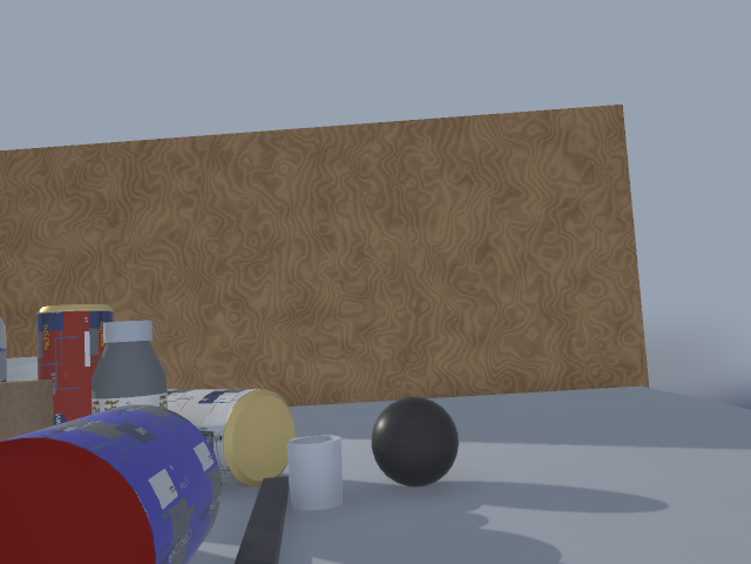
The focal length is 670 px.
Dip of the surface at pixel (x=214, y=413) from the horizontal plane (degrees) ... 53 deg
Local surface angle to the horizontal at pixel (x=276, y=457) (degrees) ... 90 deg
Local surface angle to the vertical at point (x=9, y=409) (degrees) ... 0 deg
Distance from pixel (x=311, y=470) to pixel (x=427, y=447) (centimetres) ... 7 cm
